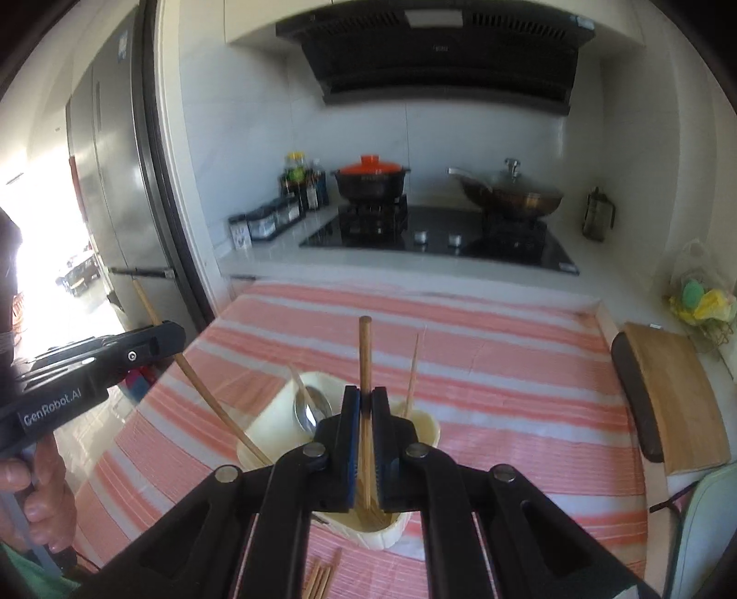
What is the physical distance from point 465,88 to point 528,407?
93.8cm

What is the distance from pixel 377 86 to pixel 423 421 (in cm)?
101.7

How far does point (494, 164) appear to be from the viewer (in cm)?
85.7

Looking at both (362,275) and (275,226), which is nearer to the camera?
(362,275)

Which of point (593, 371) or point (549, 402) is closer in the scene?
point (549, 402)

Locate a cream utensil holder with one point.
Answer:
(272, 429)

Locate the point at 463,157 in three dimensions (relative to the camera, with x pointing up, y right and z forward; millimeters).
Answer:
(598, 373, 885)

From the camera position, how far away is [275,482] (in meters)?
0.062

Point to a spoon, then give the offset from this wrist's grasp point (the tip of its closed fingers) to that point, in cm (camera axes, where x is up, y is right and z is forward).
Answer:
(313, 410), offset (-6.1, -5.3, 15.5)

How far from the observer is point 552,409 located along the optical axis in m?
0.341

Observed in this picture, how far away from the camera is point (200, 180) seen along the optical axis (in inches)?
24.95

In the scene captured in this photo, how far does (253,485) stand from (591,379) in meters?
0.530

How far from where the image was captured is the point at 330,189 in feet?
3.637

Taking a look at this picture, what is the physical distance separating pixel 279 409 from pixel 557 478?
353mm

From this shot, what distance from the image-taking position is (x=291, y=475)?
6.5 centimetres

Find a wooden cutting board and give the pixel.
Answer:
(677, 401)

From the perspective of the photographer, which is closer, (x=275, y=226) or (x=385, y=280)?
(x=385, y=280)

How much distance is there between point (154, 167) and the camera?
530mm

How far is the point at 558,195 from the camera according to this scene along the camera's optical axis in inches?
22.48

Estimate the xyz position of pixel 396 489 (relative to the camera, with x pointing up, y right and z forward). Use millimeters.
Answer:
(-46, 9, 66)
